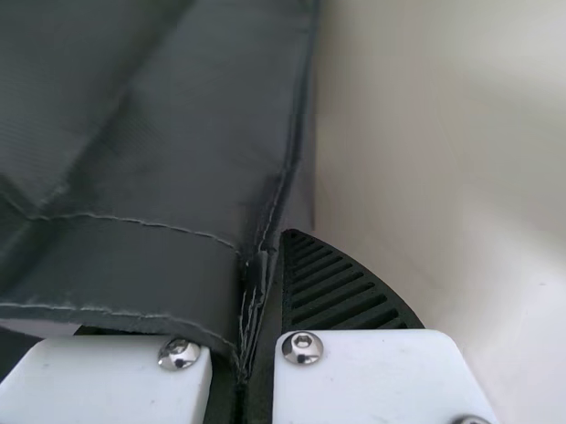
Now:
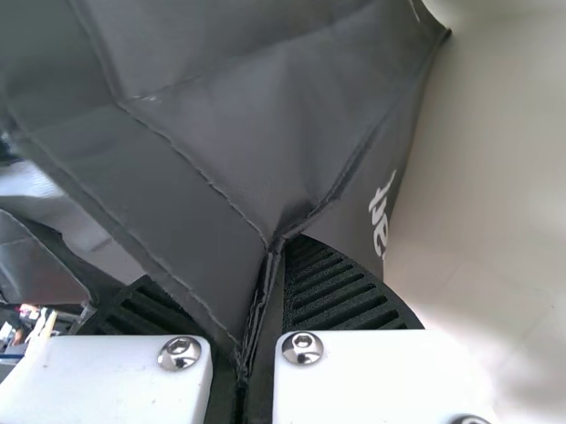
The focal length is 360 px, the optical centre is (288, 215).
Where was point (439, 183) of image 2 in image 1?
[359, 133]
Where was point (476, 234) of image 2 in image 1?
[391, 201]
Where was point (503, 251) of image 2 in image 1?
[416, 225]
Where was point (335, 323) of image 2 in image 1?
on the gripper
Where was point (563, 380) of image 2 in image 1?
hidden
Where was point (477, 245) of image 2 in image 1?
[390, 215]
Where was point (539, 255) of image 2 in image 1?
[455, 234]
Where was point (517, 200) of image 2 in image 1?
[440, 160]
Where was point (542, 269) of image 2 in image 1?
[456, 252]
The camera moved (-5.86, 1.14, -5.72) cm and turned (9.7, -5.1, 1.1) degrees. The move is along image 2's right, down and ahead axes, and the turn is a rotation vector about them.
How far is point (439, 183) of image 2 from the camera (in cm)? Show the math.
In image 1: (359, 133)
Lens distortion: small
Without the rotation = (359, 133) rotated by (-9.7, 5.1, -1.1) degrees = (390, 193)
Disparity in x = 390 - 439 = -49 px
Pixels from centre = 390 - 288 = 102 px
Depth = (focal length * move right - pixels from centre * move ahead) / disparity = (360 * (-5.86) - 102 * (-5.72)) / (-49) = (-2109.6 - (-583.44)) / (-49) = -1526.16 / (-49) = 31.1 cm
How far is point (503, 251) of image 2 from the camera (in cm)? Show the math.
In image 1: (416, 225)
Lens distortion: small
Without the rotation = (416, 225) rotated by (-9.7, 5.1, -1.1) degrees = (457, 286)
Disparity in x = 457 - 503 = -46 px
Pixels from centre = 457 - 288 = 169 px
Depth = (focal length * move right - pixels from centre * move ahead) / disparity = (360 * (-5.86) - 169 * (-5.72)) / (-46) = (-2109.6 - (-966.68)) / (-46) = -1142.92 / (-46) = 24.8 cm
